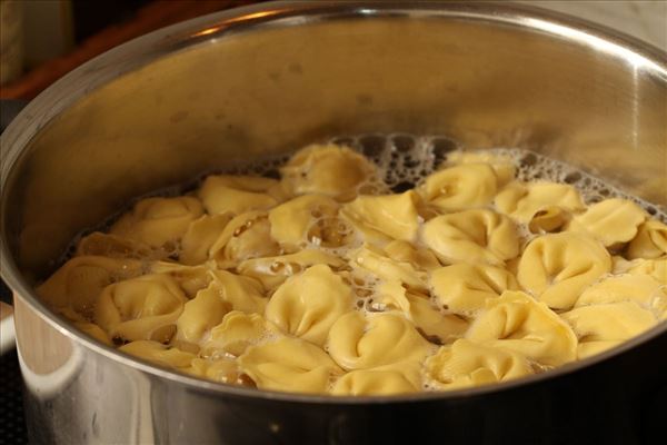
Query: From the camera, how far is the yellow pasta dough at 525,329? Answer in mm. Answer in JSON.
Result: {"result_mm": 647}
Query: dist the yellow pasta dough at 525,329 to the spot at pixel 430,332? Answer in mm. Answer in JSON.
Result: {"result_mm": 35}
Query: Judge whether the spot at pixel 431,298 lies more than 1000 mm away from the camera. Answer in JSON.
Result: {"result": false}
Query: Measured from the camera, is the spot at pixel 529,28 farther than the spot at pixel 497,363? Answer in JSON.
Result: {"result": true}
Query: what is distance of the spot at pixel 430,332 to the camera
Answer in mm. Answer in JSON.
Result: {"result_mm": 654}
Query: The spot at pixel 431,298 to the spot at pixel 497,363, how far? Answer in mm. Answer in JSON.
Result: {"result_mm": 72}
